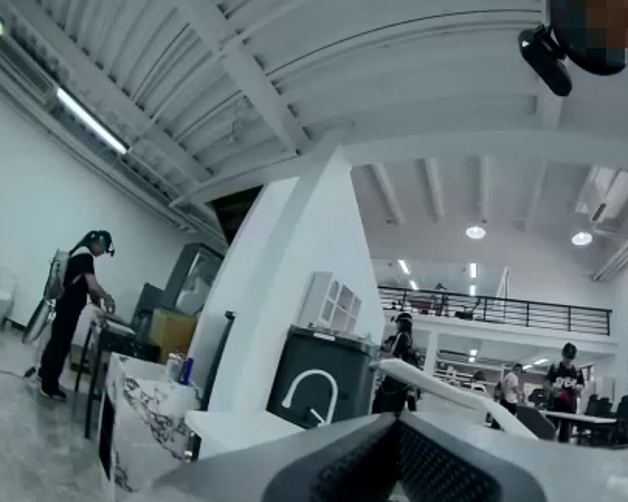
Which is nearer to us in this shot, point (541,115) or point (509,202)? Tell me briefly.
Depth-wise, of point (541,115) and point (509,202), the nearer is point (541,115).

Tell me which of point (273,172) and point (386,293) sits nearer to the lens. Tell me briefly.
Between point (273,172) and point (386,293), the lens is nearest to point (273,172).

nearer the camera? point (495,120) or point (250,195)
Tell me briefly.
Between point (495,120) and point (250,195), the one that comes first in depth is point (495,120).

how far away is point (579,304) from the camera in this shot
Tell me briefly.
The z-distance from the camera to point (579,304) is 3.24 metres.

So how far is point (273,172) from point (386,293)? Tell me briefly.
The estimated distance from point (386,293) to point (273,172) is 5.38 metres.

